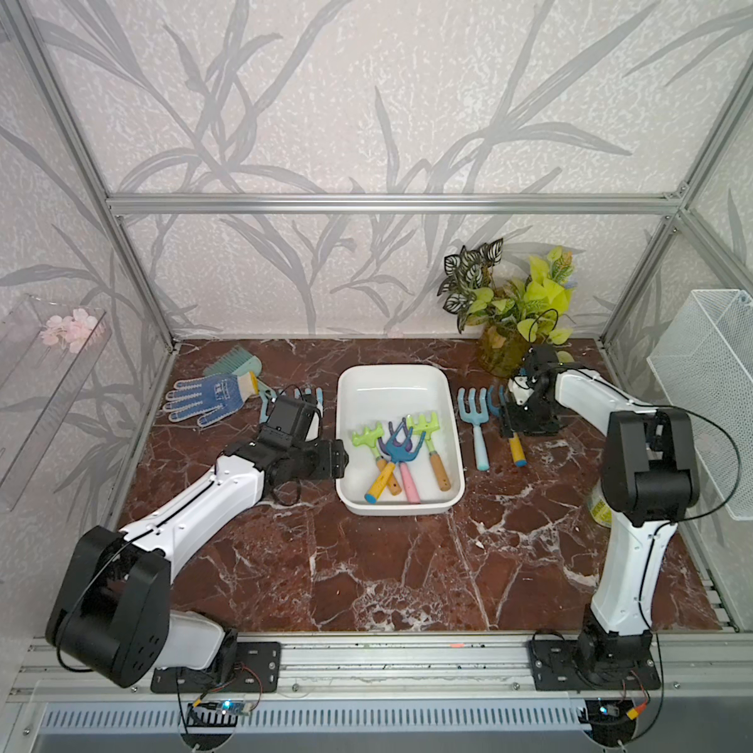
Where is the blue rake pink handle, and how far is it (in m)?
(400, 448), 0.997 m
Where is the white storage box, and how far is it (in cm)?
(372, 393), 111.1 cm
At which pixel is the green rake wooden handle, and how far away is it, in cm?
(427, 425), 104.3 cm
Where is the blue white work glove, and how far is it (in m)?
(208, 400), 1.100 m
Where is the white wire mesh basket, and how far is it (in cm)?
(751, 443), 78.8 cm
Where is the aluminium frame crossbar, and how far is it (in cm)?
(123, 206), 95.1 cm
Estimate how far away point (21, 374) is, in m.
0.759
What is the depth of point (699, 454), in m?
0.774
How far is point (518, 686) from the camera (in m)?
0.732
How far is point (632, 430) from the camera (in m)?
0.567
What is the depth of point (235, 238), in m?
1.043
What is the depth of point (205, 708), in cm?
72.2
